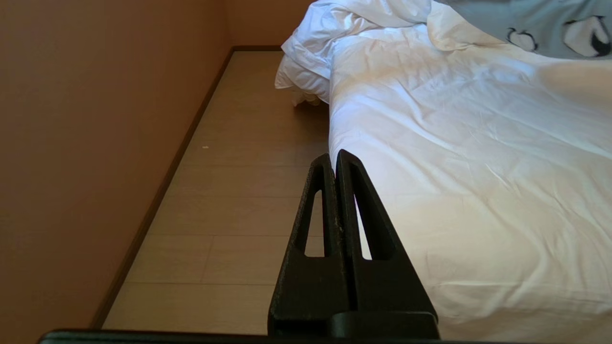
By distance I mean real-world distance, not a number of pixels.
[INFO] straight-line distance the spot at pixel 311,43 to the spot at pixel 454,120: 69.9cm
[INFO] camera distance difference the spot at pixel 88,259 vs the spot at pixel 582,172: 35.5cm
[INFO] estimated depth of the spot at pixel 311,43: 119.6cm
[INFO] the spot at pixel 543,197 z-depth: 53.1cm
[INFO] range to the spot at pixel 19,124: 72.1cm
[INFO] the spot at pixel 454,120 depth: 70.8cm
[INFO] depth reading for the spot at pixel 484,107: 74.7cm
